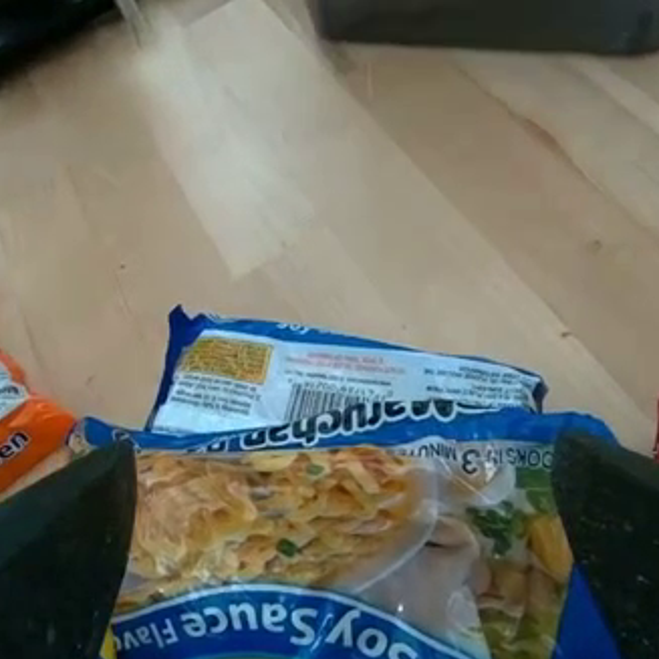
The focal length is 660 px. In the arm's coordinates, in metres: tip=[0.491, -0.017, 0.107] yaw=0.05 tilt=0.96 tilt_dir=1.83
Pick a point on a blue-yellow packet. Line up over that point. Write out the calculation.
Blue-yellow packet: at (450, 617)
Where the gripper would land: (386, 550)
Gap right in the picture ≈ 0.011 m
Gap up in the picture ≈ -0.014 m
Picture right, in the arm's axes = (cos(yaw), sin(yaw)) = (cos(0.05), sin(0.05)) = (0.999, 0.050)
Picture up, in the arm's axes = (-sin(yaw), cos(yaw)) = (-0.050, 0.999)
Move = gap right × picture right + gap up × picture up = 0.011 × (0.999, 0.050) + (-0.014) × (-0.050, 0.999) = (0.012, -0.013) m
Goal = tip + move = (0.491, -0.017) + (0.012, -0.013) = (0.503, -0.030) m
Length of the move = √(0.012² + (-0.013)²) = 0.018 m
Lined up before the move (within 0.02 m)? 0.018 < 0.02, so yes
